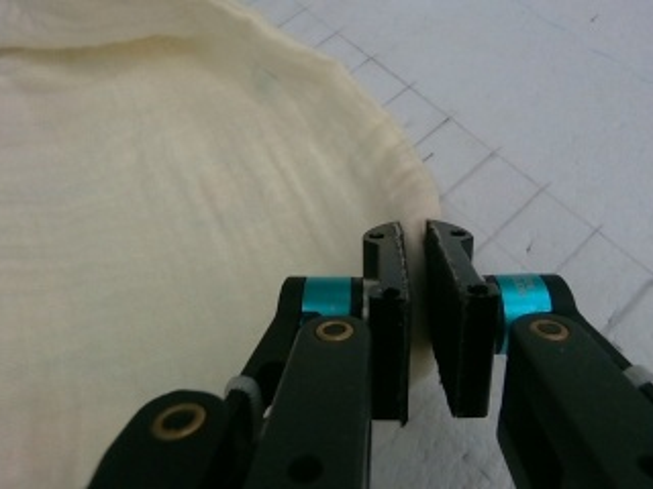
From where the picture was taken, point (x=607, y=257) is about 11.8 cm away.
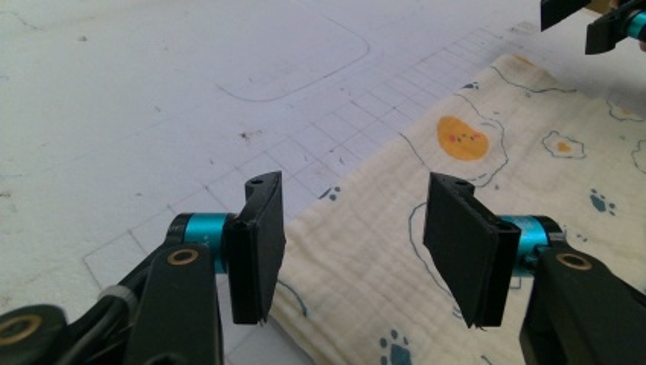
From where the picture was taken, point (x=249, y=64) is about 24.6 cm away.
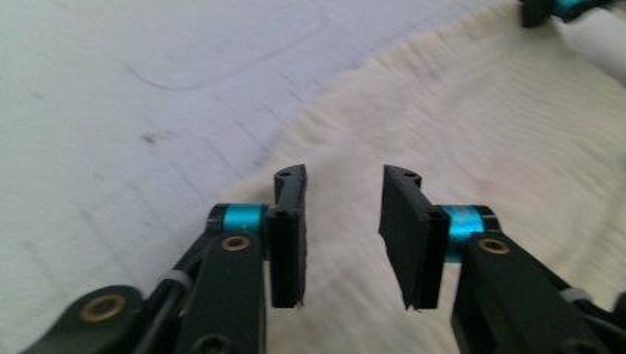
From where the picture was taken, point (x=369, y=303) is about 13.5 cm away.
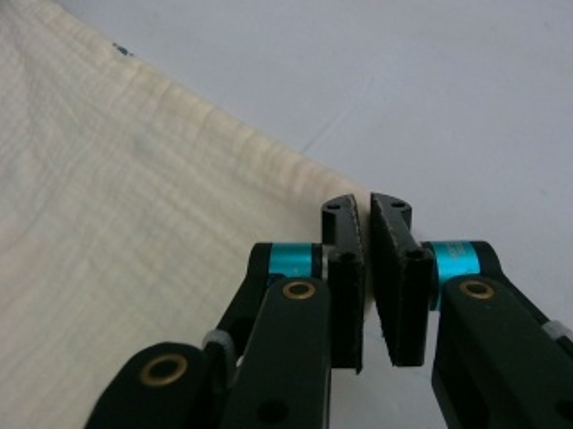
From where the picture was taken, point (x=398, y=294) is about 7.7 cm away.
